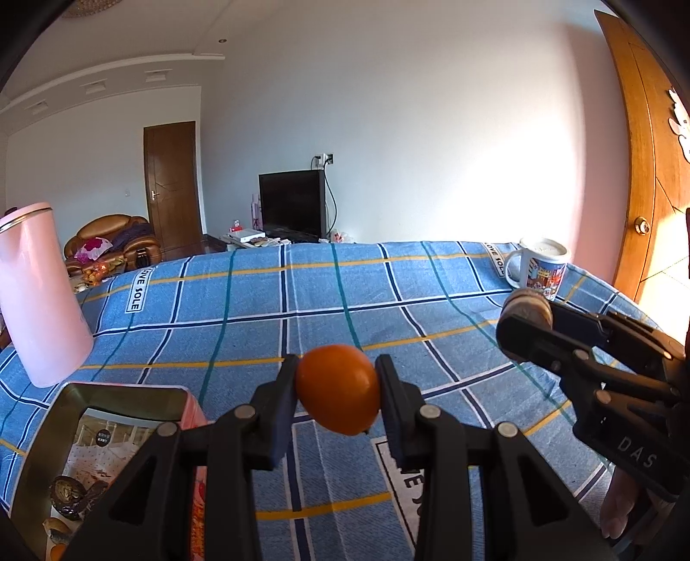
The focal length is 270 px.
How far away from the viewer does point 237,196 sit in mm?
2743

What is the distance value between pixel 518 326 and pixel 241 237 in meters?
2.18

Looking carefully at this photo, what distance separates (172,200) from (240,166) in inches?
70.88

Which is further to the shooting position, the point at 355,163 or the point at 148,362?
the point at 355,163

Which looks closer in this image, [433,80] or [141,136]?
[433,80]

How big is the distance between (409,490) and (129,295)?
0.43 m

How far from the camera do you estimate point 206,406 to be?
0.631 feet

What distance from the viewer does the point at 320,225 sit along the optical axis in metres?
1.60

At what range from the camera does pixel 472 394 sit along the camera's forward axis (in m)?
0.20

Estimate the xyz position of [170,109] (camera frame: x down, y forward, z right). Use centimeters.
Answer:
(-289.7, 271.1, -260.8)

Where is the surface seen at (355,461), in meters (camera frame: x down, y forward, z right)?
(0.114, 0.155, 0.012)

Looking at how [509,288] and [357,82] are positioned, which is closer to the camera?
[509,288]

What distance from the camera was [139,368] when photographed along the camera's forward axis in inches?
8.83

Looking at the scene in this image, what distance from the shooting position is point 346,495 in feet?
0.43

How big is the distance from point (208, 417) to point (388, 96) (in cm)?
155.5

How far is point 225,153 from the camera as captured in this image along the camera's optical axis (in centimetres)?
272.0

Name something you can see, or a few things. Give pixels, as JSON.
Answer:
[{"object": "open tin box", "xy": [108, 395]}]

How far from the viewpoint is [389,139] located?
1.24 m
